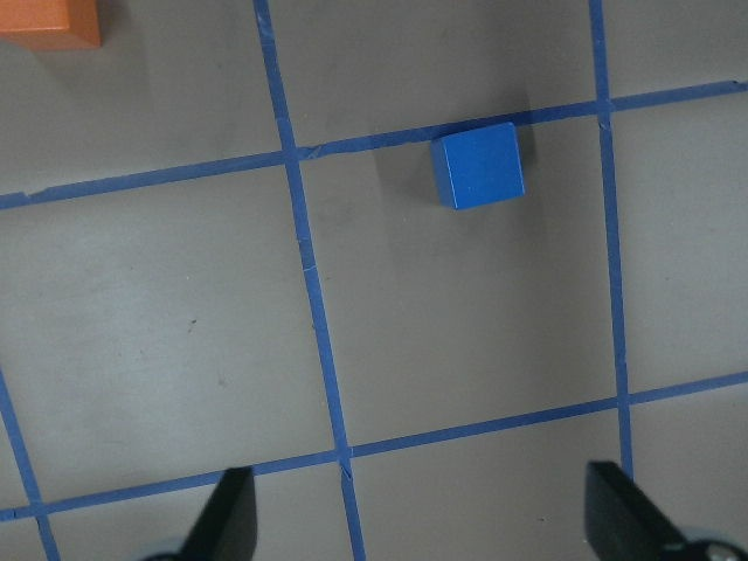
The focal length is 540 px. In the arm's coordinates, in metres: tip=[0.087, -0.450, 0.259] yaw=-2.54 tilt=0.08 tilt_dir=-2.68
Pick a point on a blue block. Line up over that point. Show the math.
Blue block: pixel (476, 163)
Where the gripper would land: (365, 313)
Error right in the image ≈ 0.073 m
Error up in the image ≈ 0.109 m
Image right, in the arm's axes = (cos(yaw), sin(yaw)) = (cos(-2.54), sin(-2.54)) = (-0.824, -0.566)
Image up, in the arm's axes = (-sin(yaw), cos(yaw)) = (0.566, -0.824)
Move = error right * image right + error up * image up = 0.073 * (-0.824, -0.566) + 0.109 * (0.566, -0.824) = (0.002, -0.131) m
Target = tip + move = (0.087, -0.450) + (0.002, -0.131) = (0.089, -0.581) m
Length of the move = sqrt(0.002^2 + (-0.131)^2) = 0.131 m
Lined up to begin with (within 0.02 m)? 0.131 >= 0.02, so no
